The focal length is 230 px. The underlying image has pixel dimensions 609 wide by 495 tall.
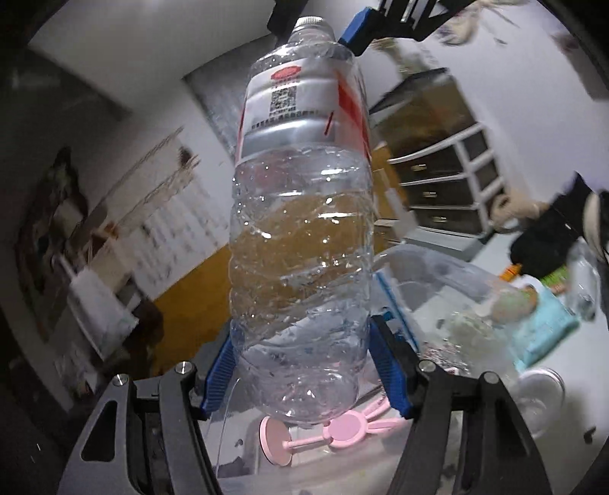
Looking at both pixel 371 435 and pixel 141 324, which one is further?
pixel 141 324

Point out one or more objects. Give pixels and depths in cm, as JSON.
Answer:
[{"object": "container", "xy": [437, 273], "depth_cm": 26.6}]

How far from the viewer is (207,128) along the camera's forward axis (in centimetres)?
86.9

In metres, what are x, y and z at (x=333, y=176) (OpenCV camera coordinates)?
(0.012, -0.032, 0.085)

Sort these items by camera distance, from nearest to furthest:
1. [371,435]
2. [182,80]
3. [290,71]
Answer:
1. [290,71]
2. [371,435]
3. [182,80]

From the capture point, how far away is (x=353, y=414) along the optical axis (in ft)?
1.01

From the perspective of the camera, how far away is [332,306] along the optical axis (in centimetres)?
8.8

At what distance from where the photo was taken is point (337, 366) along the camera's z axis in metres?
0.09

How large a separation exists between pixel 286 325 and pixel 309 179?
2.19 inches

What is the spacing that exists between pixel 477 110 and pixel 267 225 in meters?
0.78

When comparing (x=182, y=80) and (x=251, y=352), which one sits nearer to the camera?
(x=251, y=352)

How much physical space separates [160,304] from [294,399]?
1127mm

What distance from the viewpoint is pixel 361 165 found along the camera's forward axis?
89mm

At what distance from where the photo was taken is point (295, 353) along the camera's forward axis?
0.281ft

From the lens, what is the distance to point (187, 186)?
0.90m

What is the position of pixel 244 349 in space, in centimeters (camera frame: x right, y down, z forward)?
(-2.5, 3.8, 9.2)

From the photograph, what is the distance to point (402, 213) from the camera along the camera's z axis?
831mm

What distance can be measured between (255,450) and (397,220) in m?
0.86
